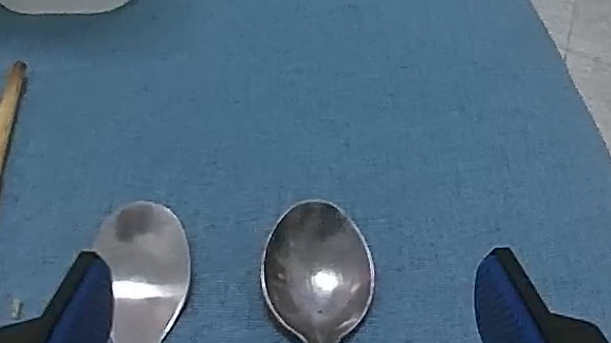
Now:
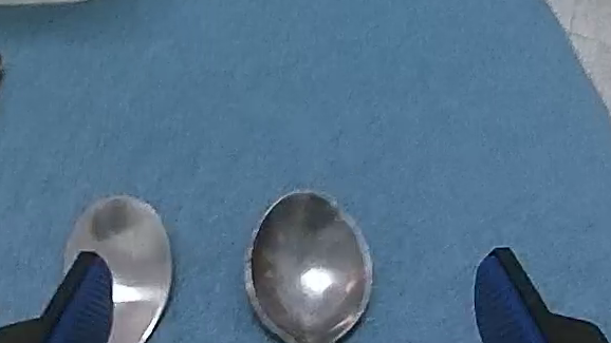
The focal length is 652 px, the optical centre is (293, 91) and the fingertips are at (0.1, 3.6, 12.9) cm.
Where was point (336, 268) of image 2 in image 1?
[342, 271]
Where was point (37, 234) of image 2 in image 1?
[63, 235]
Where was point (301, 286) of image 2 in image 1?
[311, 287]
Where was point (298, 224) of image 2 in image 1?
[308, 230]
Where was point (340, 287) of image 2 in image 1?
[347, 289]
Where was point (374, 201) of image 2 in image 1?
[378, 210]
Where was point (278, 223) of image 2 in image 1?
[290, 229]
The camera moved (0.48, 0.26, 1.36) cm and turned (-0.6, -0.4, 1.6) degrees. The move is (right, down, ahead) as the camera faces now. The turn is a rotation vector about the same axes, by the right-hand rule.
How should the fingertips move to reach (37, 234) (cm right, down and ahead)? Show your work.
In image 1: (63, 235)
Lens distortion: too large to triangulate
Estimated depth ≈ 15.7 cm
Right of the camera ≈ -6.6 cm
Down from the camera ≈ 3.7 cm
Offset = (right, down, depth) - fingertips = (-6.6, 3.7, 15.7) - (0.1, 3.6, 12.9) = (-6.7, 0.1, 2.8) cm
If I closed now, would that point be between the fingertips? no
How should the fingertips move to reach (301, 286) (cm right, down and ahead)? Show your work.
In image 1: (311, 287)
Lens distortion: small
Without the rotation = (311, 287) rotated by (0.6, 0.4, -1.6) degrees = (321, 279)
Disparity in x = 321 - 301 = 20 px
Pixels from centre = 321 - 293 = 28 px
Depth = (focal length * move right - pixels from centre * move ahead) / disparity = (652 * 0.48 - 28 * 1.36) / 20 = (312.96 - 38.08) / 20 = 274.88 / 20 = 13.7 cm
Right of the camera ≈ 0.2 cm
Down from the camera ≈ 4.3 cm
Offset = (right, down, depth) - fingertips = (0.2, 4.3, 13.7) - (0.1, 3.6, 12.9) = (0.1, 0.7, 0.8) cm
If I closed now, would that point be between the fingertips? maybe
